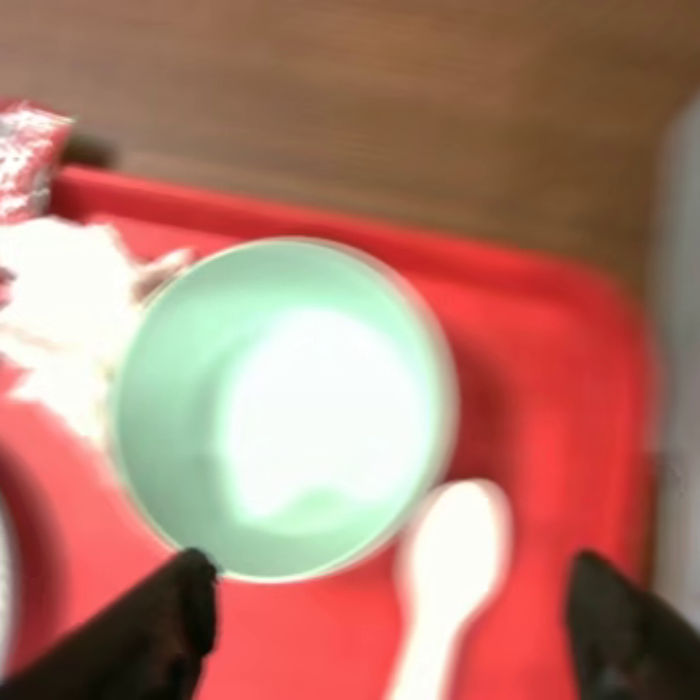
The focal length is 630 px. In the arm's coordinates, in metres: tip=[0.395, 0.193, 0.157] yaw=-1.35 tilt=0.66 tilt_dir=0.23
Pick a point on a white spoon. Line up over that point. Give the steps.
White spoon: pixel (457, 541)
Spot straight below the gripper: (392, 535)
Gap right in the image: about 0.025 m
Gap up in the image: about -0.004 m
Image right, in the arm's axes = (cos(yaw), sin(yaw)) = (cos(-1.35), sin(-1.35)) = (0.219, -0.976)
Image up, in the arm's axes = (-sin(yaw), cos(yaw)) = (0.976, 0.219)
Move = gap right * image right + gap up * image up = 0.025 * (0.219, -0.976) + (-0.004) * (0.976, 0.219) = (0.002, -0.025) m
Goal = tip + move = (0.395, 0.193) + (0.002, -0.025) = (0.397, 0.168) m
Length of the move = sqrt(0.002^2 + (-0.025)^2) = 0.025 m
Lined up before moving (within 0.02 m)? 0.025 >= 0.02, so no
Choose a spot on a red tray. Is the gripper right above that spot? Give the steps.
Red tray: pixel (543, 329)
Spot straight below the gripper: (392, 535)
Gap right in the image: about 0.064 m
Gap up in the image: about 0.083 m
Image right, in the arm's axes = (cos(yaw), sin(yaw)) = (cos(-1.35), sin(-1.35)) = (0.219, -0.976)
Image up, in the arm's axes = (-sin(yaw), cos(yaw)) = (0.976, 0.219)
Move = gap right * image right + gap up * image up = 0.064 * (0.219, -0.976) + 0.083 * (0.976, 0.219) = (0.095, -0.044) m
Goal = tip + move = (0.395, 0.193) + (0.095, -0.044) = (0.490, 0.149) m
Length of the move = sqrt(0.095^2 + (-0.044)^2) = 0.105 m
Lined up (within 0.02 m)? 0.105 >= 0.02, so no
